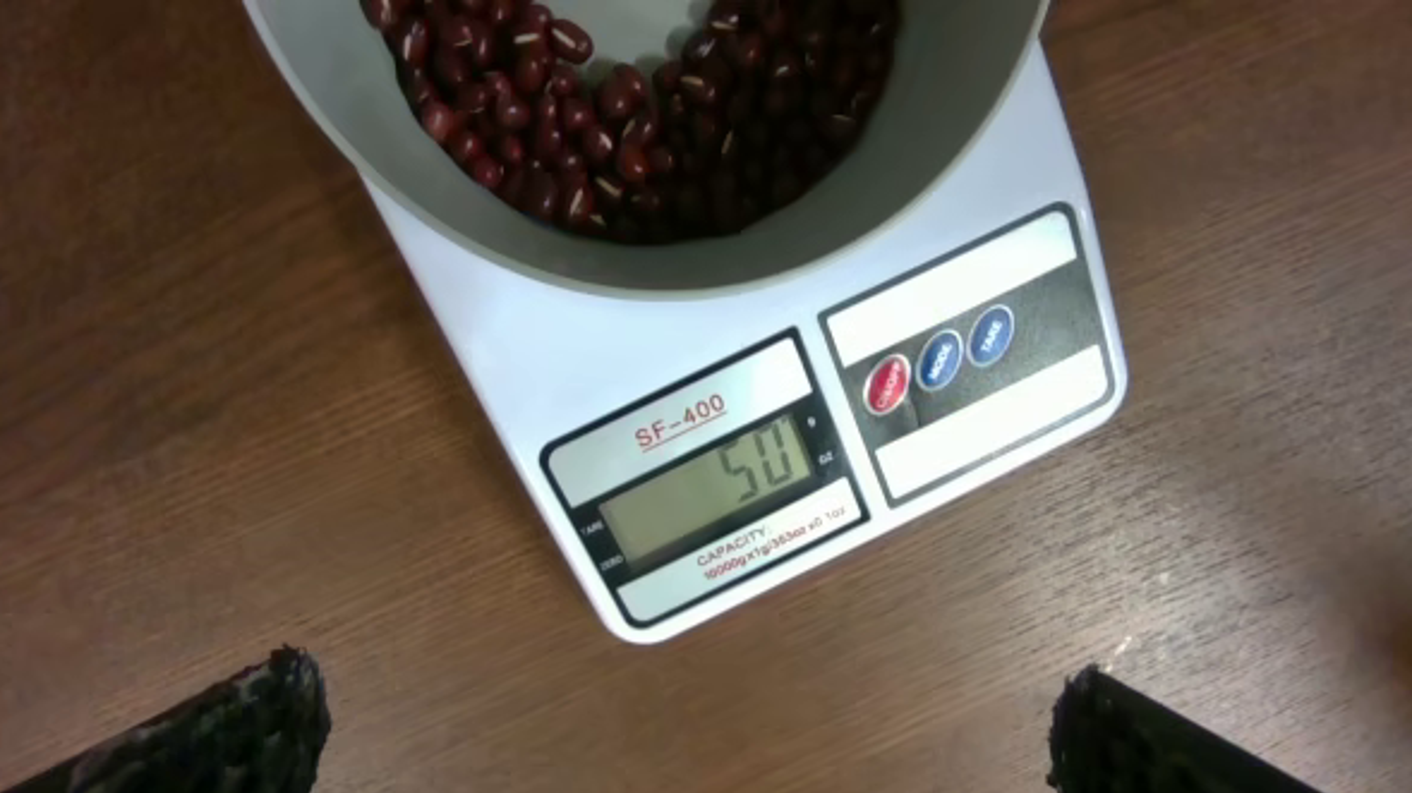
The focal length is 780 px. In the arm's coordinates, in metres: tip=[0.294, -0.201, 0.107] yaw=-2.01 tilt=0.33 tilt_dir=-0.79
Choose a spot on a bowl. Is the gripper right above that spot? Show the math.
Bowl: pixel (967, 37)
Going straight down, the gripper lands at: (652, 512)
Error right in the image ≈ 0.052 m
Error up in the image ≈ 0.098 m
Image right, in the arm's axes = (cos(yaw), sin(yaw)) = (cos(-2.01), sin(-2.01)) = (-0.425, -0.905)
Image up, in the arm's axes = (-sin(yaw), cos(yaw)) = (0.905, -0.425)
Move = error right × image right + error up × image up = 0.052 × (-0.425, -0.905) + 0.098 × (0.905, -0.425) = (0.067, -0.089) m
New position = tip + move = (0.294, -0.201) + (0.067, -0.089) = (0.361, -0.290) m
Length of the move = √(0.067² + (-0.089)²) = 0.111 m
Lined up (within 0.02 m)? 0.111 ≥ 0.02, so no
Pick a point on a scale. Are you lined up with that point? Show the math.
Scale: pixel (737, 430)
Going straight down, the gripper lands at: (652, 512)
Error right in the image ≈ 0.020 m
Error up in the image ≈ 0.021 m
Image right, in the arm's axes = (cos(yaw), sin(yaw)) = (cos(-2.01), sin(-2.01)) = (-0.425, -0.905)
Image up, in the arm's axes = (-sin(yaw), cos(yaw)) = (0.905, -0.425)
Move = error right × image right + error up × image up = 0.020 × (-0.425, -0.905) + 0.021 × (0.905, -0.425) = (0.011, -0.027) m
New position = tip + move = (0.294, -0.201) + (0.011, -0.027) = (0.305, -0.228) m
Length of the move = √(0.011² + (-0.027)²) = 0.029 m
Lined up (within 0.02 m)? 0.029 ≥ 0.02, so no
